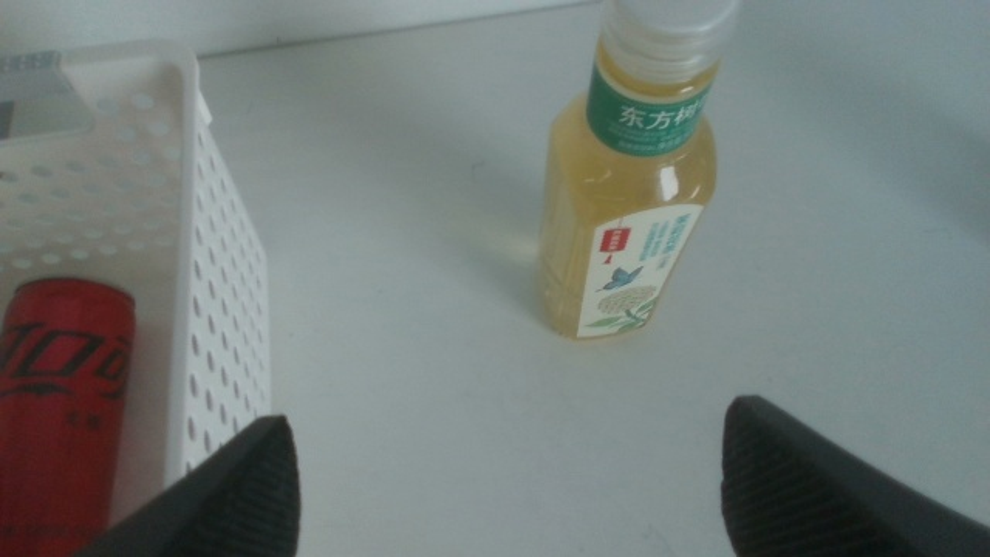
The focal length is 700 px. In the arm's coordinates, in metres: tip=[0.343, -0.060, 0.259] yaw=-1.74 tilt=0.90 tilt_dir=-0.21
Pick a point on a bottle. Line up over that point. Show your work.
Bottle: at (630, 160)
Spot straight below the gripper: below the image
Offset right in the image: about 0.046 m
Offset up in the image: about 0.121 m
Image right, in the arm's axes = (cos(yaw), sin(yaw)) = (cos(-1.74), sin(-1.74)) = (-0.168, -0.986)
Image up, in the arm's axes = (-sin(yaw), cos(yaw)) = (0.986, -0.168)
Move = offset right * image right + offset up * image up = 0.046 * (-0.168, -0.986) + 0.121 * (0.986, -0.168) = (0.112, -0.066) m
Target = tip + move = (0.343, -0.060) + (0.112, -0.066) = (0.455, -0.126) m
Distance to move = sqrt(0.112^2 + (-0.066)^2) = 0.130 m
Already lined up (within 0.02 m)? 0.130 >= 0.02, so no
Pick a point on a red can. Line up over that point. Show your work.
Red can: at (67, 339)
Spot straight below the gripper: below the image
Offset right in the image: about -0.178 m
Offset up in the image: about 0.098 m
Image right, in the arm's axes = (cos(yaw), sin(yaw)) = (cos(-1.74), sin(-1.74)) = (-0.168, -0.986)
Image up, in the arm's axes = (-sin(yaw), cos(yaw)) = (0.986, -0.168)
Move = offset right * image right + offset up * image up = -0.178 * (-0.168, -0.986) + 0.098 * (0.986, -0.168) = (0.127, 0.159) m
Target = tip + move = (0.343, -0.060) + (0.127, 0.159) = (0.470, 0.099) m
Distance to move = sqrt(0.127^2 + 0.159^2) = 0.203 m
Already lined up (within 0.02 m)? 0.203 >= 0.02, so no
